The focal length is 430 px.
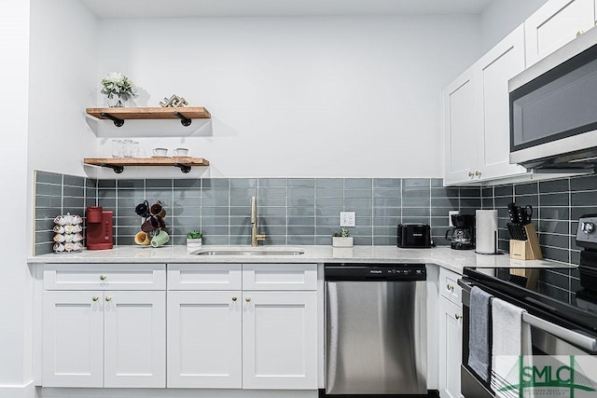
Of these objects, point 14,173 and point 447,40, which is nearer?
point 14,173

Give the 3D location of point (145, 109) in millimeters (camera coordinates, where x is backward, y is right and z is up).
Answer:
(-2963, -1067, 622)

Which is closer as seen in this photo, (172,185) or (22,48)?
(22,48)

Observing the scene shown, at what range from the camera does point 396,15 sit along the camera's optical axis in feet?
10.3

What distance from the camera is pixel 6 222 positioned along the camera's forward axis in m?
2.46

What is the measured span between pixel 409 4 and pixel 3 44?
257cm

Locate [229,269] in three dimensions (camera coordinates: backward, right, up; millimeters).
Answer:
(-2461, -401, -409)

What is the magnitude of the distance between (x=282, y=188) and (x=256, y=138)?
1.36ft

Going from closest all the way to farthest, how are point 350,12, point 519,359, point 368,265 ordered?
point 519,359, point 368,265, point 350,12

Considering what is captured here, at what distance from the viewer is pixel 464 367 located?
1825 mm

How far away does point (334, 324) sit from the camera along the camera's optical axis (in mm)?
2438

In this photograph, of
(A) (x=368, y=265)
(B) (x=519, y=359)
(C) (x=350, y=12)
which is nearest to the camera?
(B) (x=519, y=359)

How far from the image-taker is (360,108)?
3.12m

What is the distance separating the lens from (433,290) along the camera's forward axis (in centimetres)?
244

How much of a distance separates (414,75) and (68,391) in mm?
3077

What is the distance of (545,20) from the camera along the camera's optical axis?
1760 millimetres

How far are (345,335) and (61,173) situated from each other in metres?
2.06

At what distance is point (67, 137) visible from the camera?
2.83 meters

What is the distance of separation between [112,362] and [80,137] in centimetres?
153

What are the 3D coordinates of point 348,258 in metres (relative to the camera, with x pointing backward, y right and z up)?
(-2.44, 0.29, -0.34)

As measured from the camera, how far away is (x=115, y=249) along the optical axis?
2922mm

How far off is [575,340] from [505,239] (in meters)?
1.78

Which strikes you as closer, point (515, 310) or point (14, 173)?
point (515, 310)
